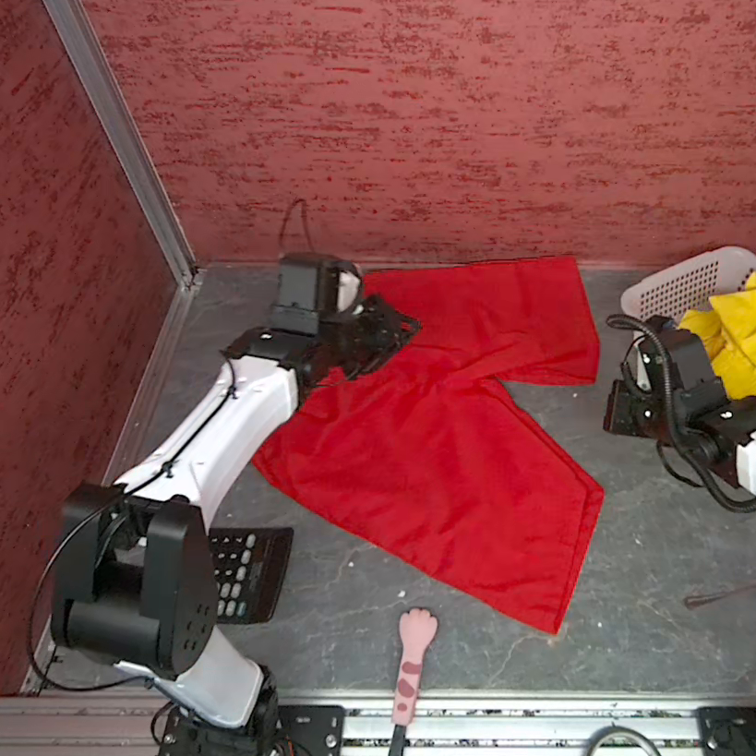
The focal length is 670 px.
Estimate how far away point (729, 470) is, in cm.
61.9
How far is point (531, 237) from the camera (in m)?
1.223
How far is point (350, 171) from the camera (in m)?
1.102
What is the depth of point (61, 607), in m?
0.458
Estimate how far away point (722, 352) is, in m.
1.012
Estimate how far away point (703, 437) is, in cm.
63.3
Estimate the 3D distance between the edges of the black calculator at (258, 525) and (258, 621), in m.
0.121
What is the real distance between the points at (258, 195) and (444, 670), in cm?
80.4
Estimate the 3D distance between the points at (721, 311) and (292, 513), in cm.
70.4
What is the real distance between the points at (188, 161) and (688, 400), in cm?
88.0
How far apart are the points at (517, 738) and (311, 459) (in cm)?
43.8
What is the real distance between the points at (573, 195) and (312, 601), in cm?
74.9
